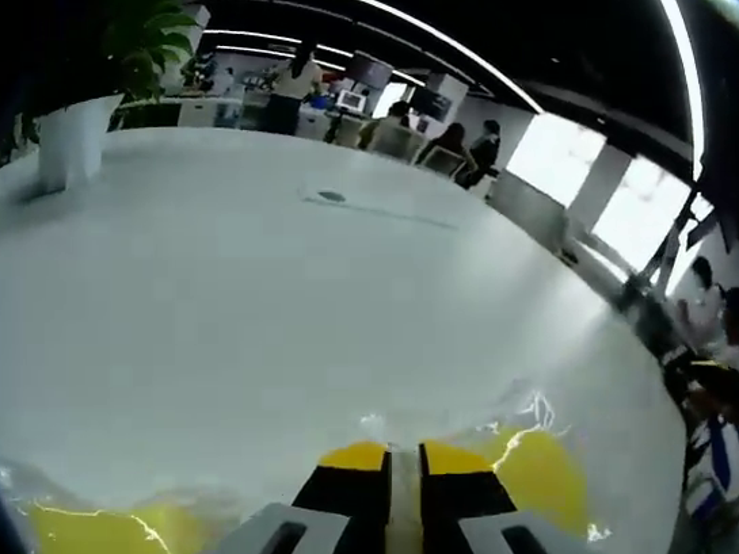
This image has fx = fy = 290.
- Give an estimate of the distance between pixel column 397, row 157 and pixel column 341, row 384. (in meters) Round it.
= 2.4
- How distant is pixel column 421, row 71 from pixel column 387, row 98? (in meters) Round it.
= 1.0
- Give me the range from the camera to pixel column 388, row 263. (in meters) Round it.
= 0.3
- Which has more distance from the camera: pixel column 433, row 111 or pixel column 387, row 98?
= pixel column 387, row 98
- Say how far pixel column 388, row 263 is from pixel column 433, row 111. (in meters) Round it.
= 3.5
